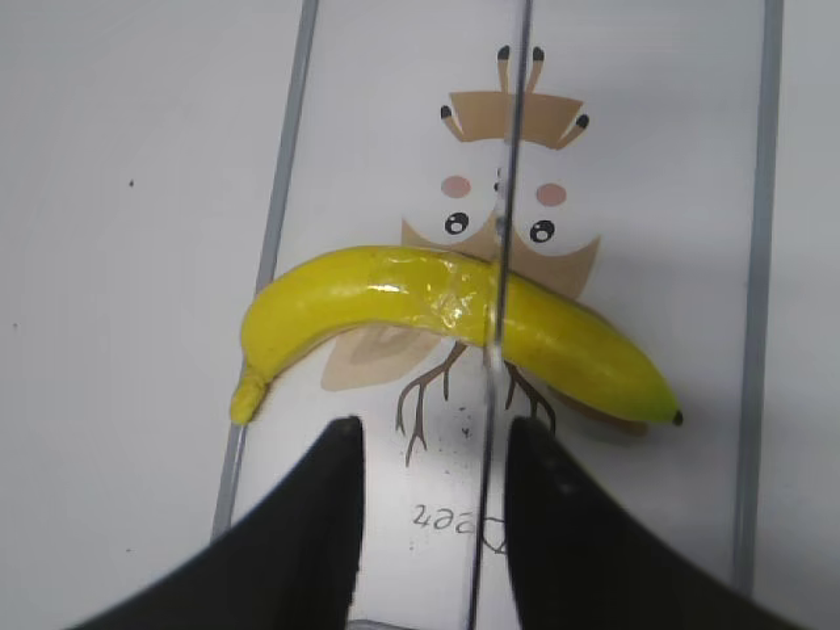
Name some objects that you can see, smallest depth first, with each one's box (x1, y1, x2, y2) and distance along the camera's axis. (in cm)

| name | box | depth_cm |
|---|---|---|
| yellow banana | [231, 247, 681, 424] | 25.3 |
| thin gray rod | [466, 0, 533, 630] | 25.7 |
| thin gray rod | [732, 0, 784, 597] | 27.5 |
| white tray | [228, 0, 765, 630] | 28.3 |
| thin gray rod | [211, 0, 319, 539] | 29.8 |

